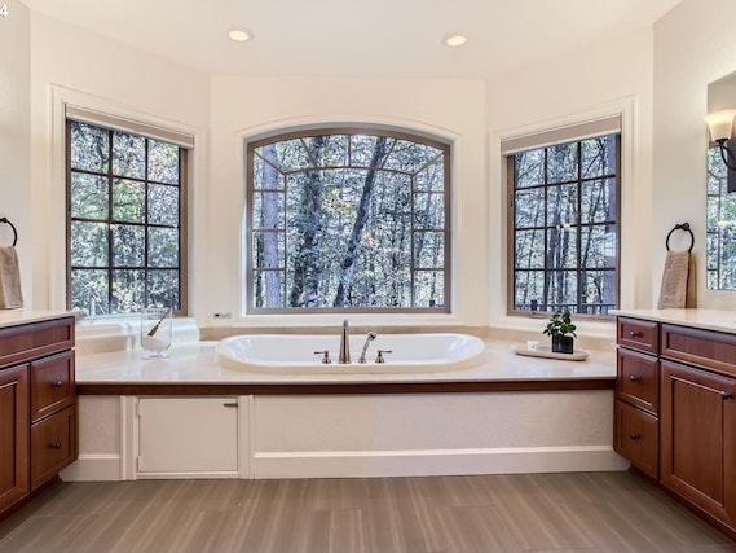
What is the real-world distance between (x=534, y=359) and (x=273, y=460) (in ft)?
5.42

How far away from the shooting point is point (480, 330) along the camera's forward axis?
331 cm

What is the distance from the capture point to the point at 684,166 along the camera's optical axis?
8.04 feet

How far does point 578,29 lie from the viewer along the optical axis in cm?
264

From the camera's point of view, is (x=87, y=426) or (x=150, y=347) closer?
(x=87, y=426)

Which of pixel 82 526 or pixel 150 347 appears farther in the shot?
pixel 150 347

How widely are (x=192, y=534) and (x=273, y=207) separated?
2.30m

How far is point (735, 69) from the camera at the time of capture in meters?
2.18

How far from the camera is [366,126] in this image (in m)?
3.36

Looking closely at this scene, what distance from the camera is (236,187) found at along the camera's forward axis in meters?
3.21

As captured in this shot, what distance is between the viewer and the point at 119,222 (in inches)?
113

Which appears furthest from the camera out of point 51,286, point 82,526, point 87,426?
point 51,286

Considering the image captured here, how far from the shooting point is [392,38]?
8.92 feet

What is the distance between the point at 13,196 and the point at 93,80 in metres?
0.89

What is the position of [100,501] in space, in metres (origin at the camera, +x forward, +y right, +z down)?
(1.95, -1.24, 1.04)

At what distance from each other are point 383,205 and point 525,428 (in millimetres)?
1943

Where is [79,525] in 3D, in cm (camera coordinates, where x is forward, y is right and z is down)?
(178, -121, 104)

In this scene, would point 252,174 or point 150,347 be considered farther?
point 252,174

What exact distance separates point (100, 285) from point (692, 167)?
369 centimetres

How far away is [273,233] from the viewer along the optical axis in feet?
11.1

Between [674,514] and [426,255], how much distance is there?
2165 mm

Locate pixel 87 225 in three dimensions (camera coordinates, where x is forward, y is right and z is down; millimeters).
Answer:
(2764, -1833, -329)

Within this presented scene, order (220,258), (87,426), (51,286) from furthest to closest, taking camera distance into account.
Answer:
(220,258) > (51,286) > (87,426)
